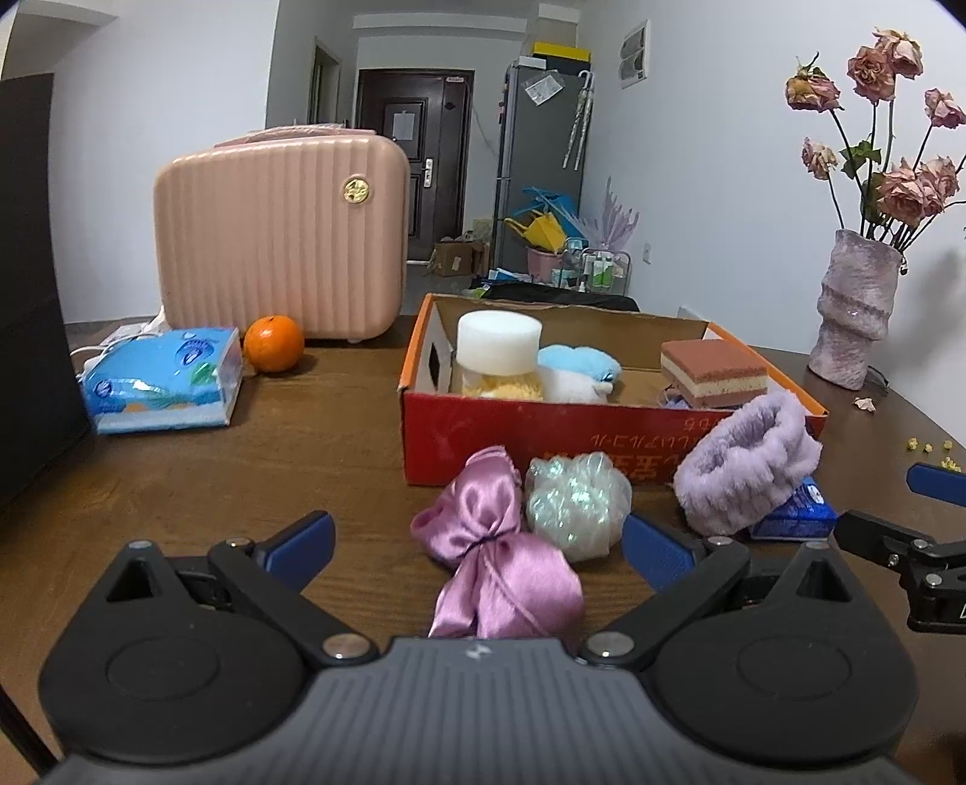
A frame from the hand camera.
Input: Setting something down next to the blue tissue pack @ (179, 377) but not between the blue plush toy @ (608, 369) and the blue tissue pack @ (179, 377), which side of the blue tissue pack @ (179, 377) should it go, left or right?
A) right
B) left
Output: B)
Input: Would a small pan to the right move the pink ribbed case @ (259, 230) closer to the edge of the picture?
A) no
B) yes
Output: B)
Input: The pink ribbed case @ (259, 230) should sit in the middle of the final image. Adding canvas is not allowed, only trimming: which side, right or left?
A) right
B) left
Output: A)
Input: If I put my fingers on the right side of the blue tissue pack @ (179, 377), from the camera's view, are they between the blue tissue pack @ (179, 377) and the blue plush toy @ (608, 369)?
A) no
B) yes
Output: B)
